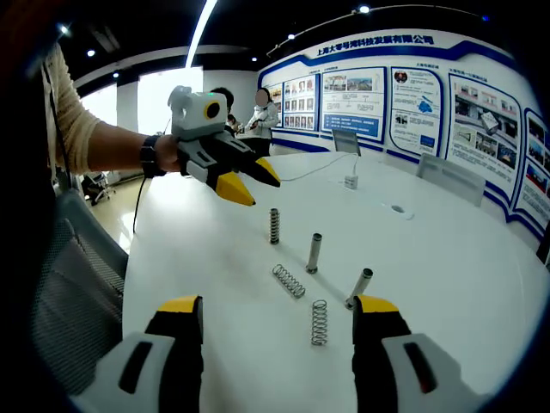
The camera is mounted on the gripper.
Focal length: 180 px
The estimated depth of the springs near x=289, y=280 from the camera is 8 in.
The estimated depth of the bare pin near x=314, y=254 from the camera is 9 in.
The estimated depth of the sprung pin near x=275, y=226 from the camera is 11 in.
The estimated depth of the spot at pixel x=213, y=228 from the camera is 13 in.
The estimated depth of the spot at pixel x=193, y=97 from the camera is 7 in.
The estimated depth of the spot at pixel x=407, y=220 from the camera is 14 in.
